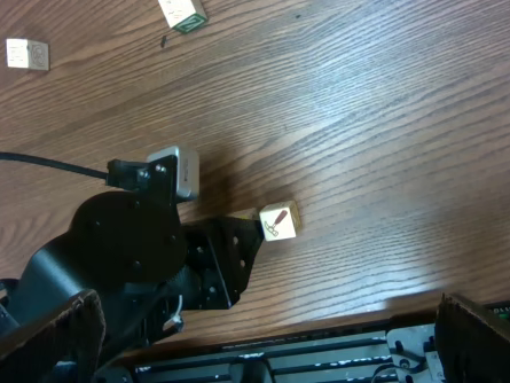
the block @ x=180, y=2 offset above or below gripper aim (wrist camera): Up 0.074 m
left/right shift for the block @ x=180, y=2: Left 0.084 m
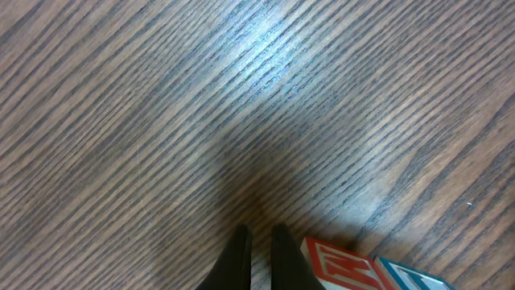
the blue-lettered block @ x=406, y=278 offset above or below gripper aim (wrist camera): Down 0.014 m
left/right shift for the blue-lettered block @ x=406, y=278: Right 0.056 m
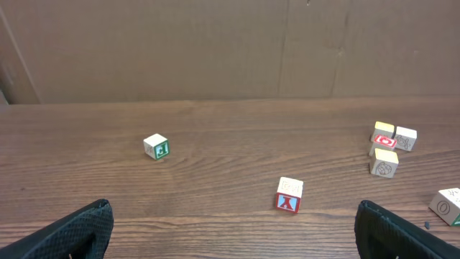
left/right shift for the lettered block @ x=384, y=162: Right 0.229 m
